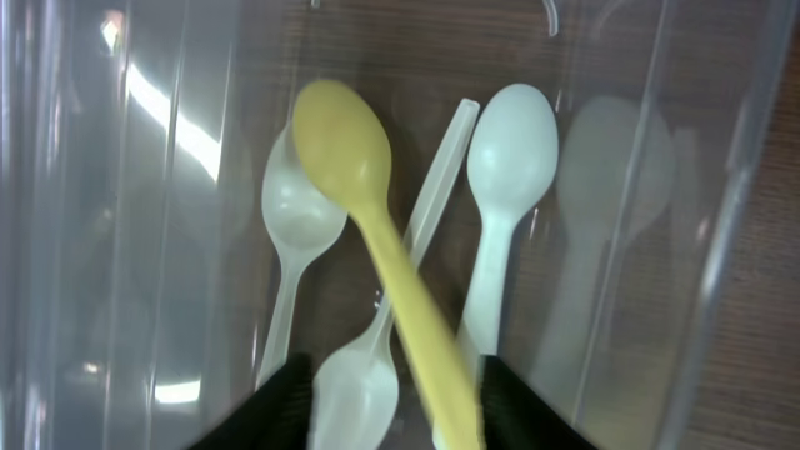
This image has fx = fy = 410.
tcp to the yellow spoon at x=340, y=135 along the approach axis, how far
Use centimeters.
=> 7.4 cm
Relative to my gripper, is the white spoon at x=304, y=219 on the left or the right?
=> left
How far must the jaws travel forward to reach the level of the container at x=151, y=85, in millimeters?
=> 117 mm
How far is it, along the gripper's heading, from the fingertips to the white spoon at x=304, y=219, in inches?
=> 3.0 in
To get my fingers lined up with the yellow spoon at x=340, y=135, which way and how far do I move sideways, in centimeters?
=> 2.0 cm left
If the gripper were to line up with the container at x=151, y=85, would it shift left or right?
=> left
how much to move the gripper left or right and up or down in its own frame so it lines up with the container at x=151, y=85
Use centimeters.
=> 11.0 cm left and 5.3 cm up
